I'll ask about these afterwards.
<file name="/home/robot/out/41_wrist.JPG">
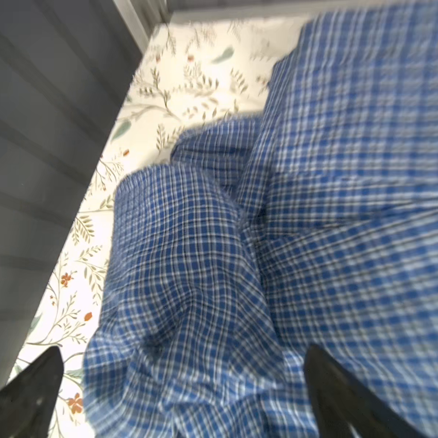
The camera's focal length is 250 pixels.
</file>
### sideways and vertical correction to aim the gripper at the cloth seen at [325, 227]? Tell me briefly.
Jog 0.07 metres to the right and 0.03 metres up.

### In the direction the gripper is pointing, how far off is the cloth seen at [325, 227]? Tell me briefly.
0.04 metres ahead.

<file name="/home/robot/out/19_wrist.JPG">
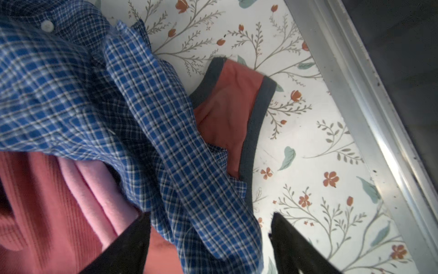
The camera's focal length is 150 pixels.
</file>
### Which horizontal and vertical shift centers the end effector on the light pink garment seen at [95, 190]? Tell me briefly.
Move 0.08 metres to the left and 0.00 metres up.

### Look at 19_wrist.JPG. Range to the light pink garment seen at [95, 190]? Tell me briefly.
Depth: 0.11 metres.

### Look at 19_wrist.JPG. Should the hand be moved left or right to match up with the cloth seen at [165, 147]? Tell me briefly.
Looks like left.

